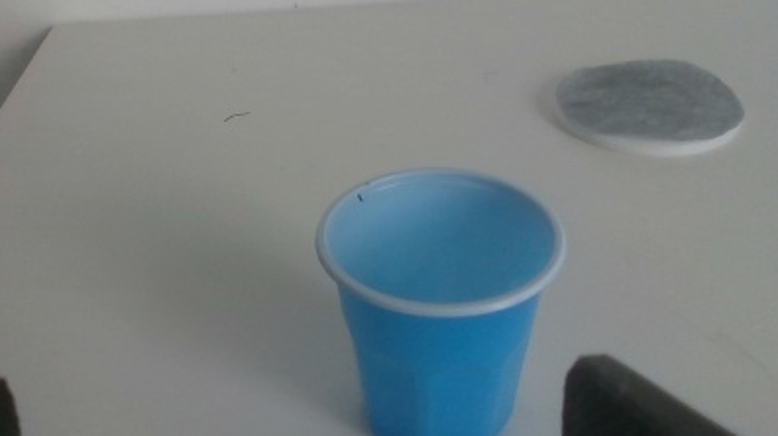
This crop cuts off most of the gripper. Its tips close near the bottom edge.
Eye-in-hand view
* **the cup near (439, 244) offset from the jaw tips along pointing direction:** 175 millimetres.
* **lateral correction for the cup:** Right: 53 millimetres.
